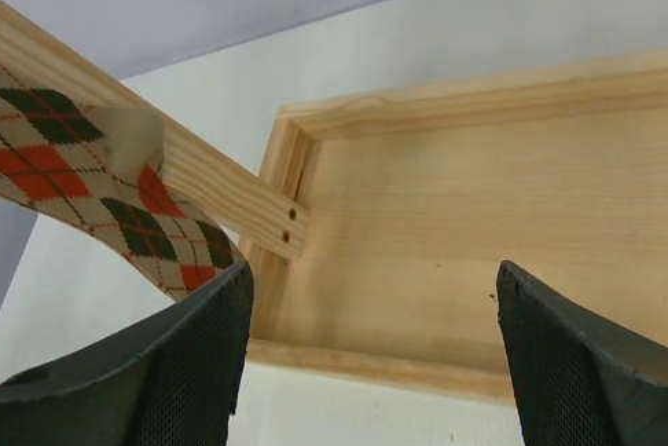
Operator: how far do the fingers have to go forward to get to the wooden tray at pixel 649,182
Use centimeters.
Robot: The wooden tray at pixel 649,182: 16.6 cm.
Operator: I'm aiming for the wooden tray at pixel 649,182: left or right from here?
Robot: From what I can see, right.
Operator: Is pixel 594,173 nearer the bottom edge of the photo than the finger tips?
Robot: No.
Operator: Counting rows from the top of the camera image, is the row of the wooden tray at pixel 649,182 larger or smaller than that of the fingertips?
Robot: The row number is smaller for the wooden tray at pixel 649,182.
